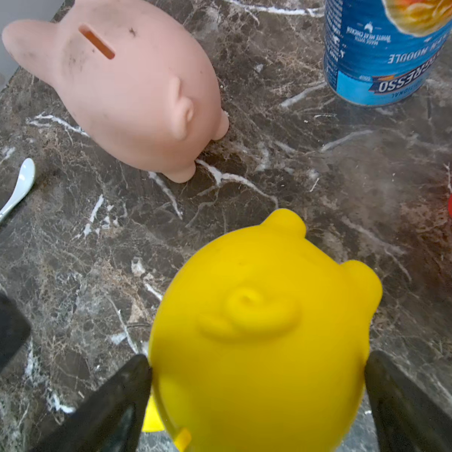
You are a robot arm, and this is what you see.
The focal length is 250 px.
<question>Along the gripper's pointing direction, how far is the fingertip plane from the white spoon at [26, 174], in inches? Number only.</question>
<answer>7.4</answer>
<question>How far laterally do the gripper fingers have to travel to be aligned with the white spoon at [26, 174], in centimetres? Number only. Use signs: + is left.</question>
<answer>+24.0</answer>
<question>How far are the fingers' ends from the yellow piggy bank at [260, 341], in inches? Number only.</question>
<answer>0.8</answer>
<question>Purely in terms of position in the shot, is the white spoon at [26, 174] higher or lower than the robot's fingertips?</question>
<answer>higher</answer>
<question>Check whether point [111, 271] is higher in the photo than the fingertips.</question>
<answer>yes</answer>
